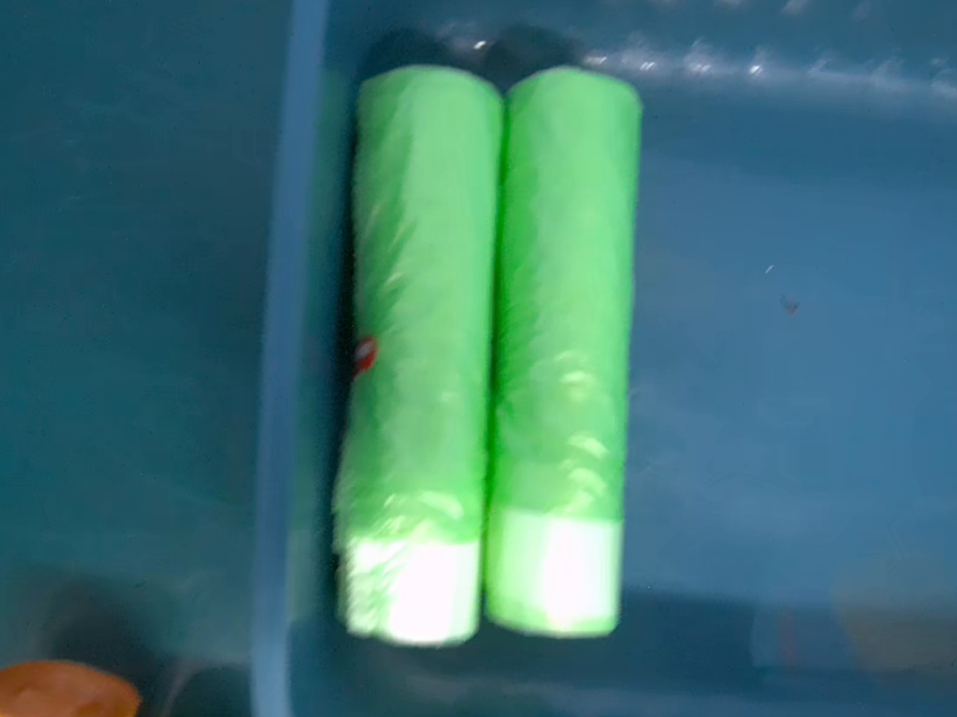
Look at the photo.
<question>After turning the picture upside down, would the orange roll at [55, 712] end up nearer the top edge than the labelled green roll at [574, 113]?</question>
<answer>Yes</answer>
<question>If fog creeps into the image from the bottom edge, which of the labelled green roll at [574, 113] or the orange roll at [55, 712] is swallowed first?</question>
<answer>The orange roll</answer>
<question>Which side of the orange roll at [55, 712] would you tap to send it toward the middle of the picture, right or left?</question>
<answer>Left</answer>
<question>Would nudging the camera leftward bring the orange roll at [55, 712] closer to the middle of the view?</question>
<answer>Yes</answer>
